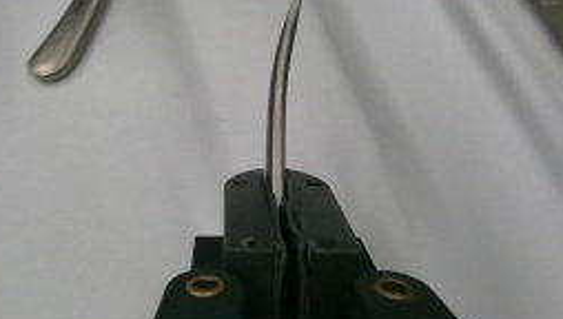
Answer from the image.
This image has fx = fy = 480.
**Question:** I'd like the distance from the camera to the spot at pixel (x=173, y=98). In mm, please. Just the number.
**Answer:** 191

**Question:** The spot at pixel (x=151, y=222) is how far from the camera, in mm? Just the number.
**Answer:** 169

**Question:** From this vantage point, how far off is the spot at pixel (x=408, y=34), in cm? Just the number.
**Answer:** 20.6

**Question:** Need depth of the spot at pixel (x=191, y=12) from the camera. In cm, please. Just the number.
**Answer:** 20.9

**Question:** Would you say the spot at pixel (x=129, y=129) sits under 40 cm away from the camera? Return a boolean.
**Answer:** True

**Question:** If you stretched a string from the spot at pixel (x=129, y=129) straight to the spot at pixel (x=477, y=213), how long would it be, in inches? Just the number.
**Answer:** 5.1

